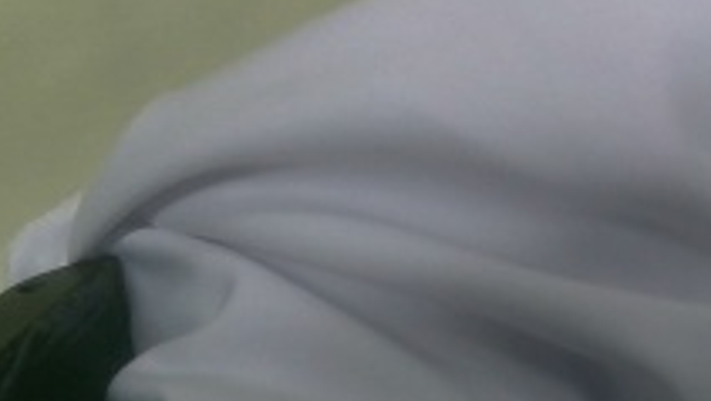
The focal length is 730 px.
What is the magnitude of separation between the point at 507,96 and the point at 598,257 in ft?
0.068

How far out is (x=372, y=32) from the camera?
0.089 metres

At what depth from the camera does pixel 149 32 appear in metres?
0.147

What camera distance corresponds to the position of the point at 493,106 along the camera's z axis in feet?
0.265

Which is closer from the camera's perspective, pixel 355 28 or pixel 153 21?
pixel 355 28

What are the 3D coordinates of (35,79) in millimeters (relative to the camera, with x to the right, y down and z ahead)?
(-62, -23, 149)

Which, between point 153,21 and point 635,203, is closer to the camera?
point 635,203

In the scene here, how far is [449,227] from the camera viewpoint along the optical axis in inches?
3.19

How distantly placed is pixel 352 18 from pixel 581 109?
3.1 cm

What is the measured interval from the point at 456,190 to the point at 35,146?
3.92 inches

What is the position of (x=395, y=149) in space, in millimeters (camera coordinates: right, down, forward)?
(5, -6, 82)

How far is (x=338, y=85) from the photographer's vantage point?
86mm

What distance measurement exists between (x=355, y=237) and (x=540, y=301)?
0.022 meters

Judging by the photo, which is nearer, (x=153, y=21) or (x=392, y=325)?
(x=392, y=325)

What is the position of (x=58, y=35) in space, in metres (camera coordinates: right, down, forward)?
(-0.057, -0.032, 0.149)

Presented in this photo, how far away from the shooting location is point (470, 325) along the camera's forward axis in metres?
0.078

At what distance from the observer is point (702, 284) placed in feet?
0.254

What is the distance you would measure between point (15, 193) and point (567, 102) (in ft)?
0.370

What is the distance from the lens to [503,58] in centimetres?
8.3

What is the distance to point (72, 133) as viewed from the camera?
147 millimetres

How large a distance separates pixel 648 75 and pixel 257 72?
0.047 metres
